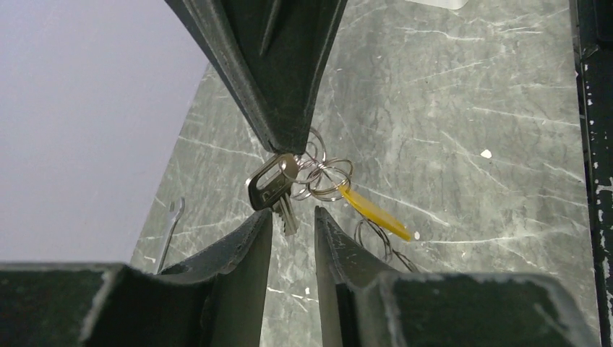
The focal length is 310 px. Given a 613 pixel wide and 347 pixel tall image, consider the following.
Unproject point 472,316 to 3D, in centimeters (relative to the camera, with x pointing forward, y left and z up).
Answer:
(3.1, -1.7, -1.4)

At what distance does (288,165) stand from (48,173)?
606 mm

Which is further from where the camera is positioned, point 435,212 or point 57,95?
point 57,95

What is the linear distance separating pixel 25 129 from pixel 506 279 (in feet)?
2.266

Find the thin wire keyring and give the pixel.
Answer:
(376, 242)

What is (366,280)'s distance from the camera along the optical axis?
6.8 centimetres

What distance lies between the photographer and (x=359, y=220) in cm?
36.3

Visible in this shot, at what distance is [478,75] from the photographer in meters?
0.346

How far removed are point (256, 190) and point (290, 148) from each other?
0.024 meters

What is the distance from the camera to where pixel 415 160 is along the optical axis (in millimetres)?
352

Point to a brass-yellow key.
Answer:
[376,214]

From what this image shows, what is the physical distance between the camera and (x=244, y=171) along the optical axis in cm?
52.5

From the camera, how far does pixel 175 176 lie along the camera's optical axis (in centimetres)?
65.8

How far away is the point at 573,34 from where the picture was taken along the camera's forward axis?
30.5 cm

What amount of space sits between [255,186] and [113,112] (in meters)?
0.631

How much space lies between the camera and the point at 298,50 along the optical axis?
0.112 meters

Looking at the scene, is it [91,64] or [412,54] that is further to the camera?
[91,64]

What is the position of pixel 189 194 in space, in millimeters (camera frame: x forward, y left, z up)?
(601, 225, -36)

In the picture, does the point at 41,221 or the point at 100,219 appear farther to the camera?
the point at 100,219

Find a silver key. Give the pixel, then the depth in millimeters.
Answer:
[269, 189], 127 millimeters
